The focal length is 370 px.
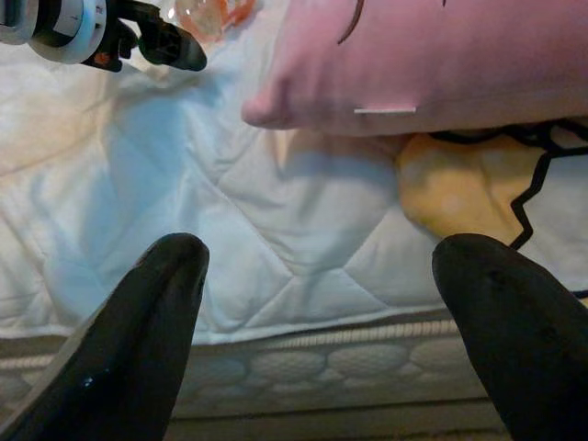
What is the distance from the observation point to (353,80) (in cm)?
19.9

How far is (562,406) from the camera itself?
0.061 metres

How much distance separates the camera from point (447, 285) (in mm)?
96

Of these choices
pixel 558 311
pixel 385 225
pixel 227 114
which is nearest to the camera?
pixel 558 311

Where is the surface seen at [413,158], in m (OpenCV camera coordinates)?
(0.081, -0.040, 0.250)

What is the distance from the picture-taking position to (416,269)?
25.9cm

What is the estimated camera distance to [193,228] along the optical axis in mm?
273

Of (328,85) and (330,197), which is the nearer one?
(328,85)

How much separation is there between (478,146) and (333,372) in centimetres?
23.1

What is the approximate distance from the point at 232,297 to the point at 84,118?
0.728 feet

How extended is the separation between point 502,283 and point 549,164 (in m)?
0.190

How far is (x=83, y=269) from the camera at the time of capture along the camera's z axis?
0.882 feet

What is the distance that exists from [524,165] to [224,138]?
0.212 meters

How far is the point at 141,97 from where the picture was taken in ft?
1.111

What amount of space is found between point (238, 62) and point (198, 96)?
2.12 inches

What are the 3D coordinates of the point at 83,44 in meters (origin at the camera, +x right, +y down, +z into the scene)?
(-0.142, -0.117, 0.249)

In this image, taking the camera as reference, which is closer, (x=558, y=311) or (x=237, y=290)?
(x=558, y=311)

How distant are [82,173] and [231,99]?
0.138 meters

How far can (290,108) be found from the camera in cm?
22.3

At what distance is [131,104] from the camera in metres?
0.337

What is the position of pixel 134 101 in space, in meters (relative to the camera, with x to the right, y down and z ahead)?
(-0.145, -0.106, 0.338)

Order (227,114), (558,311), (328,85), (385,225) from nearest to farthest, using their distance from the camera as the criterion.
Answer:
1. (558,311)
2. (328,85)
3. (385,225)
4. (227,114)

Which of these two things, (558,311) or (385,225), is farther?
(385,225)
